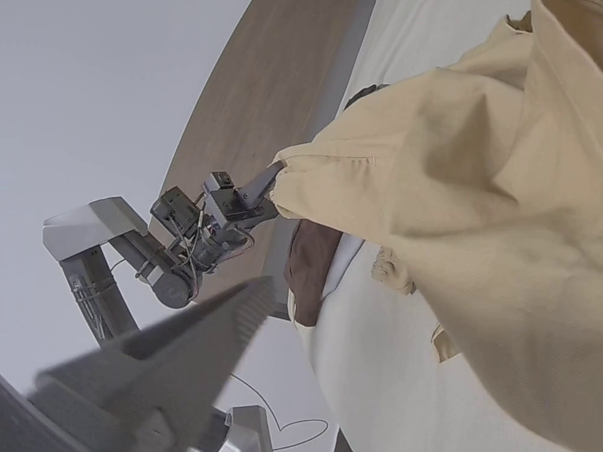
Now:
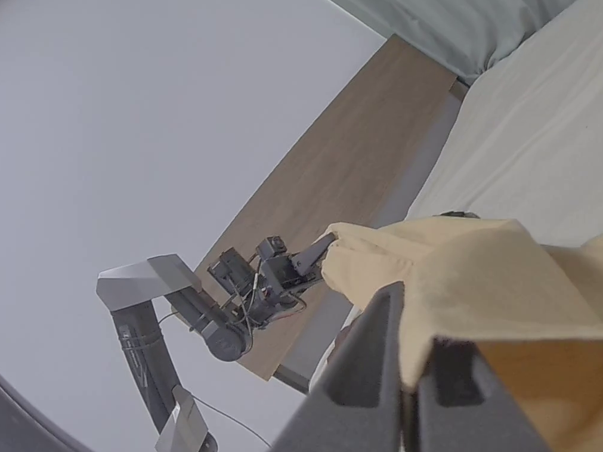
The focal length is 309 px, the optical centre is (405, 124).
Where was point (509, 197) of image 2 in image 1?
[414, 52]
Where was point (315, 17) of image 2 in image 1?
out of view
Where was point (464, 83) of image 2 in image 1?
out of view
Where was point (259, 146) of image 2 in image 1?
[176, 89]
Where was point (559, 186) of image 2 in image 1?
[454, 18]
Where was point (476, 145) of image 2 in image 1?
[388, 22]
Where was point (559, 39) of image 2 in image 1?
out of view
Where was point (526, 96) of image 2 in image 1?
out of view
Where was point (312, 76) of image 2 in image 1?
[215, 3]
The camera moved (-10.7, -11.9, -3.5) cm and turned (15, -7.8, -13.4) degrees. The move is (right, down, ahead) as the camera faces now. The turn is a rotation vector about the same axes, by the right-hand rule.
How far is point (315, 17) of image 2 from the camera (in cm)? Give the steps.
Same point in image 1: out of view, so can't triangulate
Depth ≈ 147.9 cm
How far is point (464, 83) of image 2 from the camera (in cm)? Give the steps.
Same point in image 1: out of view, so can't triangulate
Depth ≈ 154.8 cm
